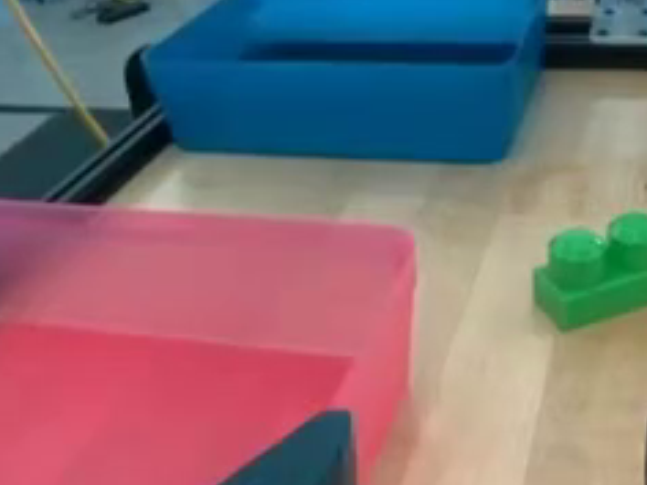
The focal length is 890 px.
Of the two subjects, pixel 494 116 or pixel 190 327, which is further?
pixel 494 116

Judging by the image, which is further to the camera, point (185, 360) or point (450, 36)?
point (450, 36)

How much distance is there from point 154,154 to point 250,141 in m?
0.075

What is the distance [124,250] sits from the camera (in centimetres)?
44.0

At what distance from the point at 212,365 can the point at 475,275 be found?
143mm

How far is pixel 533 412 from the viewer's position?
1.206 ft

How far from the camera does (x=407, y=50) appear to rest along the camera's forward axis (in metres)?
0.726

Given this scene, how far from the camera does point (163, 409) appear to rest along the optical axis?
40.5 centimetres

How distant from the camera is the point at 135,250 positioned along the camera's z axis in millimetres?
438

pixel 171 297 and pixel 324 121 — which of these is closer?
pixel 171 297

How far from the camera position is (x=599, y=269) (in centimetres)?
40.5

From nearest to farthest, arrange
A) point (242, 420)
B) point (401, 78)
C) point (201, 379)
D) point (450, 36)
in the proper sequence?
point (242, 420) < point (201, 379) < point (401, 78) < point (450, 36)

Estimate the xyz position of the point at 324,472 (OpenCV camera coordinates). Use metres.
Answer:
(0.000, 0.023, 0.087)

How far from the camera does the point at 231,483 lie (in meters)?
0.086

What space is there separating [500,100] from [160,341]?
250 millimetres

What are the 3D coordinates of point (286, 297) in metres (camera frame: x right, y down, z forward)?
(-0.016, 0.026, 0.418)

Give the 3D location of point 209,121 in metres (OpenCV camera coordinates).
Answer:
(-0.075, -0.081, 0.623)

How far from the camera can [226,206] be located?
571mm

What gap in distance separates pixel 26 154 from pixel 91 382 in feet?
8.206

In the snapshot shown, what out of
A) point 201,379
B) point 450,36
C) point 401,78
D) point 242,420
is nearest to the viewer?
point 242,420

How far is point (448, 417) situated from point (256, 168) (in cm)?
28.8

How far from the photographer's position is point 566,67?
70.0cm

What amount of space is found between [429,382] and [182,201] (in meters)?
0.251
